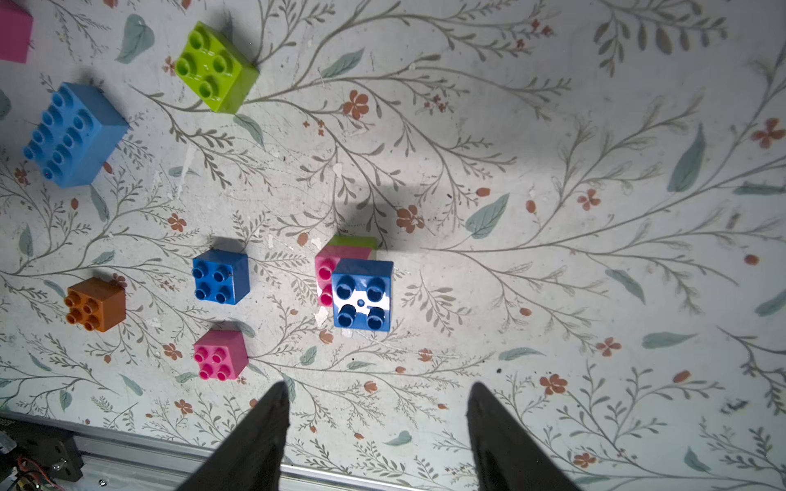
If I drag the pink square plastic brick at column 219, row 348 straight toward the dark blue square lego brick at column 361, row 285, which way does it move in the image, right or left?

right

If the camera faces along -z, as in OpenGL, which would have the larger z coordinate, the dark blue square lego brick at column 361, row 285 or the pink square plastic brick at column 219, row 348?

the dark blue square lego brick

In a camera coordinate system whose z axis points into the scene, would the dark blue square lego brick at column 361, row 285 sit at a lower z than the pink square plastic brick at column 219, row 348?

yes

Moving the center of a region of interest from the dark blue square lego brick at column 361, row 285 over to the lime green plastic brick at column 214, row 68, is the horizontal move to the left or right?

left

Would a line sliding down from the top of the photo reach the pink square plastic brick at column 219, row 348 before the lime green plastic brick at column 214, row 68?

no

